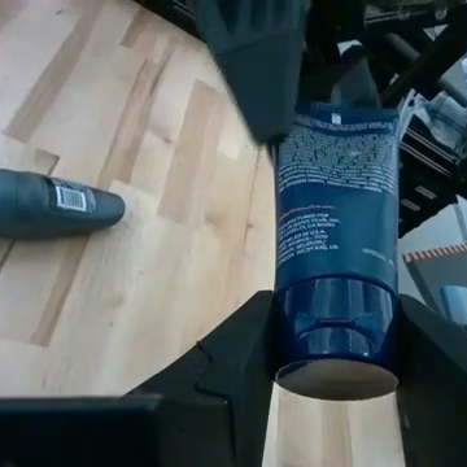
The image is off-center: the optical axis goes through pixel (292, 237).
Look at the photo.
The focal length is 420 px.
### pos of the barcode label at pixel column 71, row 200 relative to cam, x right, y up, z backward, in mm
-156, 26, -296

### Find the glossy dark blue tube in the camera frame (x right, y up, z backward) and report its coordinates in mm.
11, 21, -109

